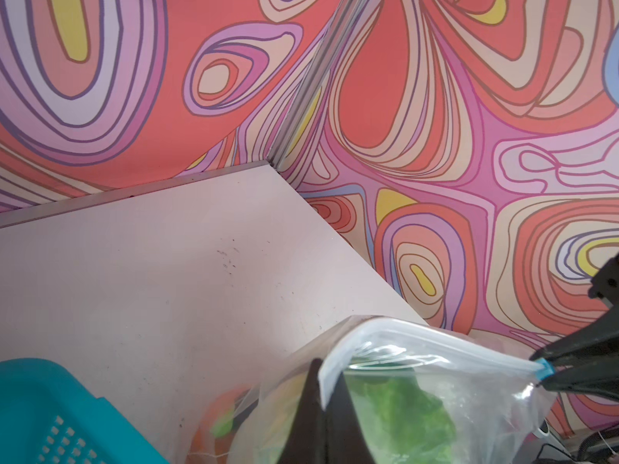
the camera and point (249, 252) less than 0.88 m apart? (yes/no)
yes
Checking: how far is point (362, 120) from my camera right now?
0.620 m
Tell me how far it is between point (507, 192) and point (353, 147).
0.350 m
